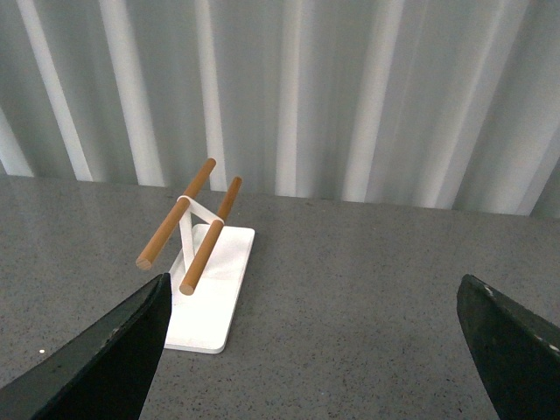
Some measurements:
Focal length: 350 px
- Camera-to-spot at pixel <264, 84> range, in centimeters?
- 61.4 centimetres
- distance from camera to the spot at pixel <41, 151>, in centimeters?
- 72.0 centimetres
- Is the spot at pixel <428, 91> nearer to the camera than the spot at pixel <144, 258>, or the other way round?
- The spot at pixel <144, 258>
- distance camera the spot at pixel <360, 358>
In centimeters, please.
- 39.5 centimetres
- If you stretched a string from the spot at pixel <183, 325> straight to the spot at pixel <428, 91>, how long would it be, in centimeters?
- 54.3 centimetres
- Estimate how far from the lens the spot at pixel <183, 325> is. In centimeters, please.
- 41.7 centimetres
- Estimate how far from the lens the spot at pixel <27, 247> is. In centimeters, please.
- 53.7 centimetres
